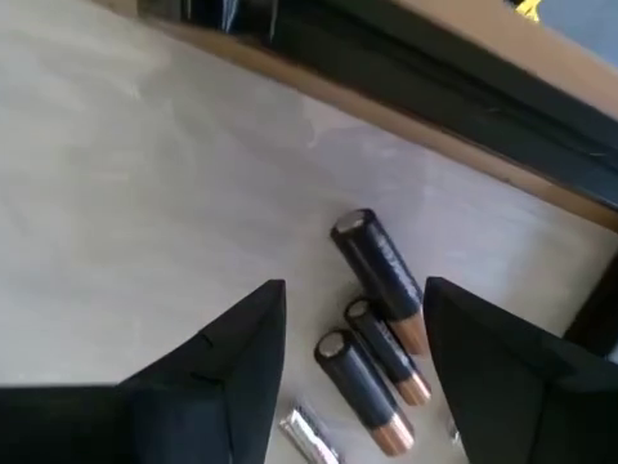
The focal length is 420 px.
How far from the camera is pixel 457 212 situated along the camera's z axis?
12.5cm

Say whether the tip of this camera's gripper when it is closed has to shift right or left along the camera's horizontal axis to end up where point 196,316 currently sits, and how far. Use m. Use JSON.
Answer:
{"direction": "left", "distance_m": 0.046}

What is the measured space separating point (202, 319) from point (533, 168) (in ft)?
0.342

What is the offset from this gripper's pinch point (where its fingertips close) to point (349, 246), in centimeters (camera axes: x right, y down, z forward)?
(-0.1, -1.4, 1.1)

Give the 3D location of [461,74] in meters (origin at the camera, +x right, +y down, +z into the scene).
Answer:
(0.038, -0.039, 0.103)

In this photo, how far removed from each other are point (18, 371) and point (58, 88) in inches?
3.20

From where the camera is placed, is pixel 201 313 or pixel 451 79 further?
pixel 201 313

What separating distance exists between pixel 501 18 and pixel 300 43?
0.051 meters

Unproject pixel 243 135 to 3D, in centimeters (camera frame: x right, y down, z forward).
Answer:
(-1.7, -2.5, 10.8)

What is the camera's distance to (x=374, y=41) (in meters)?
0.098

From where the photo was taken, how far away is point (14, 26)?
0.304ft

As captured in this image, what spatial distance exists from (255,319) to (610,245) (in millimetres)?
126

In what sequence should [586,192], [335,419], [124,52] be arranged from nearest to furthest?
[124,52] → [586,192] → [335,419]

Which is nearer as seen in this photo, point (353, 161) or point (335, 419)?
point (353, 161)

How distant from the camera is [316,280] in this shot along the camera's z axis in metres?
0.125

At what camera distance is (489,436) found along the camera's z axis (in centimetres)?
7.4

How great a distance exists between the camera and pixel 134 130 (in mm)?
104

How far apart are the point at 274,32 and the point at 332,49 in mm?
14

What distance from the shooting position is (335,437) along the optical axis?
148mm

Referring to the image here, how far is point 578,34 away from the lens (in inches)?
4.45

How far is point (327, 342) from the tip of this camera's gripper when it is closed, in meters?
0.028

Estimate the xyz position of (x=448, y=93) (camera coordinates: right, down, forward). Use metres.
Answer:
(0.036, -0.035, 0.106)

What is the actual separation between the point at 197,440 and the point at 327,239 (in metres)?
0.079

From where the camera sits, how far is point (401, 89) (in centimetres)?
10.4

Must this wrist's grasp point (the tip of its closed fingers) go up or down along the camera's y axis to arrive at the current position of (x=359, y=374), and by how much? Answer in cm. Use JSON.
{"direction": "down", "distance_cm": 2.6}

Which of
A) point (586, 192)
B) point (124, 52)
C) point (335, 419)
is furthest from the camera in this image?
point (335, 419)
